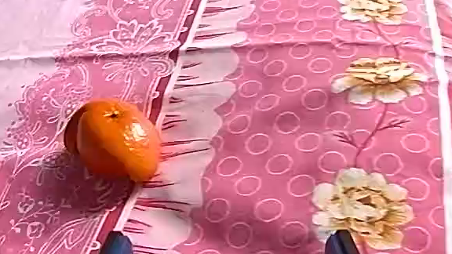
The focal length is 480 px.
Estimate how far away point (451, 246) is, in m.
0.206
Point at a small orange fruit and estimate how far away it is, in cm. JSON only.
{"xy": [114, 137], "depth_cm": 27.9}
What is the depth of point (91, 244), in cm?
26.6
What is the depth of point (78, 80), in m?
0.372
